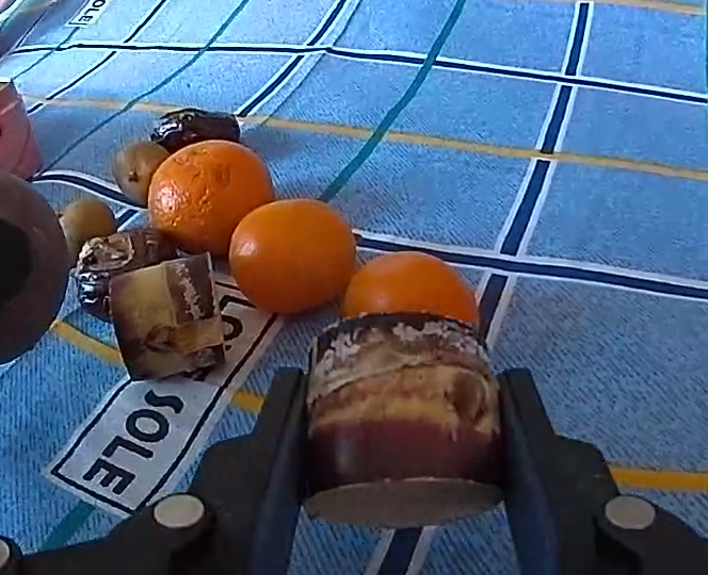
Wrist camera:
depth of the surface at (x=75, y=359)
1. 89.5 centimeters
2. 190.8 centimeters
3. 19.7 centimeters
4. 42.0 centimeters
3
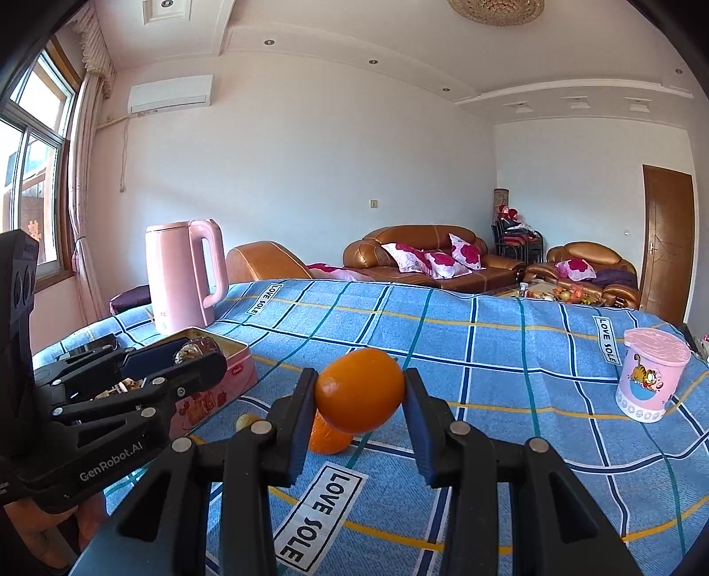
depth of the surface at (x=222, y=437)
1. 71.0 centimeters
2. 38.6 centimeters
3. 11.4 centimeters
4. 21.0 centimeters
4
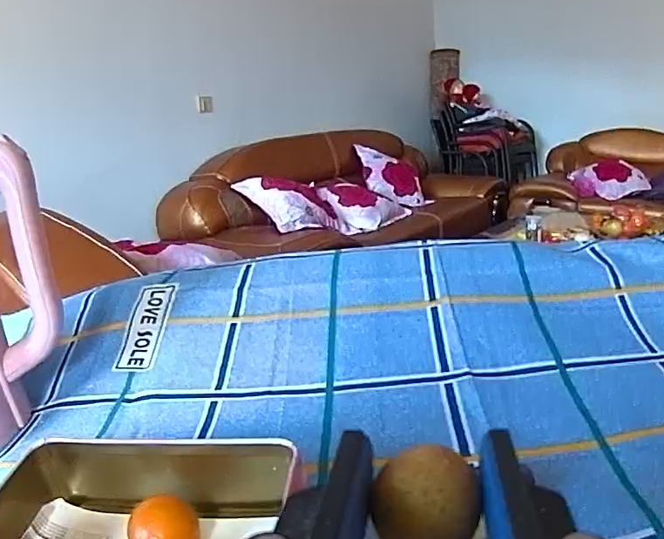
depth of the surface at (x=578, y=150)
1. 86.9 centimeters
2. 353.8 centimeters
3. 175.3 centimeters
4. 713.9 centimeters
2
